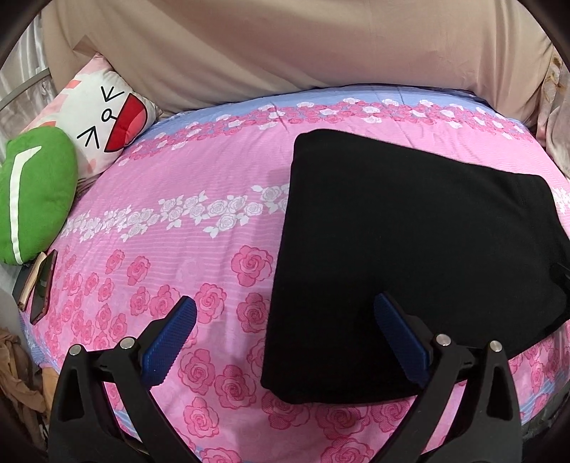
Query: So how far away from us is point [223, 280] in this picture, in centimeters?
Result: 18.1 cm.
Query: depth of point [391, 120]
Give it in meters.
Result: 0.335 m.
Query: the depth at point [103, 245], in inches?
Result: 9.6 in.
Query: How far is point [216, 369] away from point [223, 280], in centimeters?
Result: 7.6 cm.
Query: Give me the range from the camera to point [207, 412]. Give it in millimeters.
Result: 108 mm.
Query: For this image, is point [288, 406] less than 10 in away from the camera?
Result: Yes.
